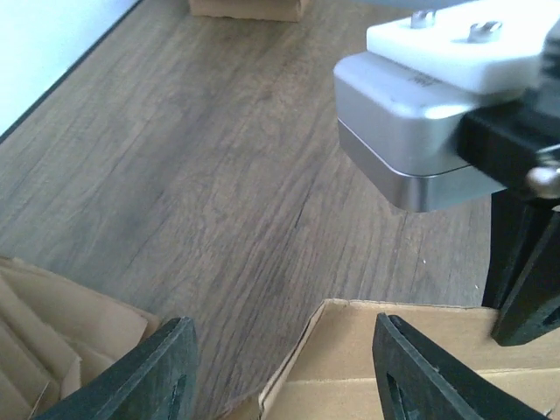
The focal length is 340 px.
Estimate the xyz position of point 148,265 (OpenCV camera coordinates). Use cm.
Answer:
(-13.5, 5.2, 34.1)

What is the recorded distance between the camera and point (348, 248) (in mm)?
338

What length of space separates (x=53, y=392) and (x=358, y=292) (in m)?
0.259

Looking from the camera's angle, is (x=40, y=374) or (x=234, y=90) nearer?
(x=40, y=374)

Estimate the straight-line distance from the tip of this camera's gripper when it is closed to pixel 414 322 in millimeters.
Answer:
53

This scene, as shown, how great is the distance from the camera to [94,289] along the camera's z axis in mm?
332

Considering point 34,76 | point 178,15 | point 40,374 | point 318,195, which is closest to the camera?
point 40,374

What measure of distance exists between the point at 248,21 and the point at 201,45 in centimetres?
9.0

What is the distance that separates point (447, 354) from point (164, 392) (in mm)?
63

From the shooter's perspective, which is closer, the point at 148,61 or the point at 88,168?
the point at 88,168

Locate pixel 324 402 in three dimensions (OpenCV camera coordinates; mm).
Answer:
(17, 80, 143)

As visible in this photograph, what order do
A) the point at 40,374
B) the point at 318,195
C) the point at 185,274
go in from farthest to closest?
the point at 318,195
the point at 185,274
the point at 40,374

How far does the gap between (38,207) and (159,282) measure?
18.2cm

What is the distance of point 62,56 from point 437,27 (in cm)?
62.7

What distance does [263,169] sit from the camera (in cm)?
39.3

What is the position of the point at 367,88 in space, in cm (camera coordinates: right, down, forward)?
(1.8, -2.6, 7.1)

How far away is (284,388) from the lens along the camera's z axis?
0.138 metres

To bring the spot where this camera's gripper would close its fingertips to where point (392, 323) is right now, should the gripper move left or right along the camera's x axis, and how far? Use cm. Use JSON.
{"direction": "right", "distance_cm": 2.7}

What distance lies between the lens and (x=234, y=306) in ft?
1.035

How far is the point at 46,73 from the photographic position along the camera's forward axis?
20.11 inches

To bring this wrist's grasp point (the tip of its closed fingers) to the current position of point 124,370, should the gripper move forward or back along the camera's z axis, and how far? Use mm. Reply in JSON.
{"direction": "back", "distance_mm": 31}

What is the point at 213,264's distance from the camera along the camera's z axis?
337mm

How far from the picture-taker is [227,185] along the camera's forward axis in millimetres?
384

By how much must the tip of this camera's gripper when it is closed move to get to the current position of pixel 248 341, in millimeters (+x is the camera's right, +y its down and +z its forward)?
(-31, 78, 204)

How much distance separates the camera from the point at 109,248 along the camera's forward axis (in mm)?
353

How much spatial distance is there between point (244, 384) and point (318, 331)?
203 millimetres

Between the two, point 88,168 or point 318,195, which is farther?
point 88,168
